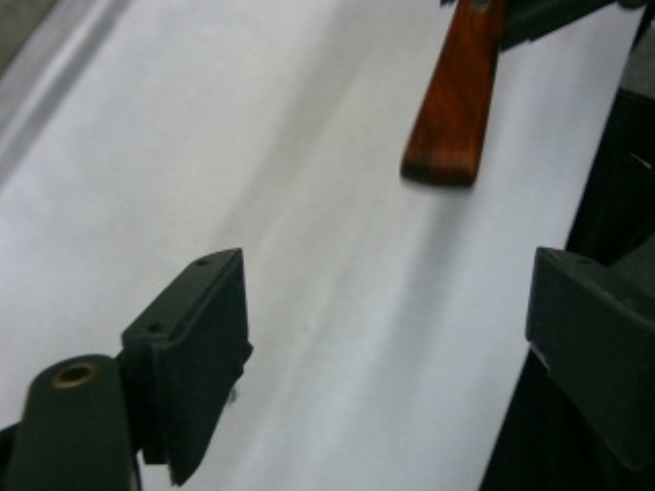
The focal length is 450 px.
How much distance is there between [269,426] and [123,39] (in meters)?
0.17

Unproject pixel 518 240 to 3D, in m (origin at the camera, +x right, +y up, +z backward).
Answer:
(0.085, 0.002, -0.192)

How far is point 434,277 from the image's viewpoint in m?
0.19

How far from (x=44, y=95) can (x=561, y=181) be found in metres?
0.23

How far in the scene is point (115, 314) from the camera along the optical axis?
0.578 feet

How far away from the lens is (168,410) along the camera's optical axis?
6.9cm

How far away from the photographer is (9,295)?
0.17 meters

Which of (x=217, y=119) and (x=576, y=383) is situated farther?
(x=217, y=119)

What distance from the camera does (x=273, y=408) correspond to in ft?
0.56

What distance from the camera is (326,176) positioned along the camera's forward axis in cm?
19.2

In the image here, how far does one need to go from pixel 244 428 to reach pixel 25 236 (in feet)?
0.37

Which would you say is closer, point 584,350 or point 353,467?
point 584,350

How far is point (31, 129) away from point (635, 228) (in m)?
0.32

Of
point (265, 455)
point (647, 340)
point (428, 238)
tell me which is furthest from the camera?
point (428, 238)

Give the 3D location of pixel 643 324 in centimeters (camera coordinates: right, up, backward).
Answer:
(4.8, -1.2, -6.4)

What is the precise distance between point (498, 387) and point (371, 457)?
2.31 inches

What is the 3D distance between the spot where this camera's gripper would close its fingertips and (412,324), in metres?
0.08

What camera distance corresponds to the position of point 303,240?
18.6cm

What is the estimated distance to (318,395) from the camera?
0.17 metres

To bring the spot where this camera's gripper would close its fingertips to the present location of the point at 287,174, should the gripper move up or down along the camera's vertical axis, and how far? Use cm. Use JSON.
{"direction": "up", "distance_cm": 3.8}

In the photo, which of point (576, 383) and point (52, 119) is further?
point (52, 119)

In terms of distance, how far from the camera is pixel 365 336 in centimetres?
18.0

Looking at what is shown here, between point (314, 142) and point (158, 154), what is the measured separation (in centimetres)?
6.5

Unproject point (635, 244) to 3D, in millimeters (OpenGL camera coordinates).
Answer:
(183, 1, -252)

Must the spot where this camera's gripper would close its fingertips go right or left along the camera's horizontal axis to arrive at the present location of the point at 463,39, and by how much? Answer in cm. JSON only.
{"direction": "right", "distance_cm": 2.1}

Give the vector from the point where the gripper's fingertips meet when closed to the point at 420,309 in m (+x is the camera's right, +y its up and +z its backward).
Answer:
(0.022, -0.019, -0.070)

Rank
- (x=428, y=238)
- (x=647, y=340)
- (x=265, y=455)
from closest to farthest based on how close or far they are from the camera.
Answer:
(x=647, y=340), (x=265, y=455), (x=428, y=238)
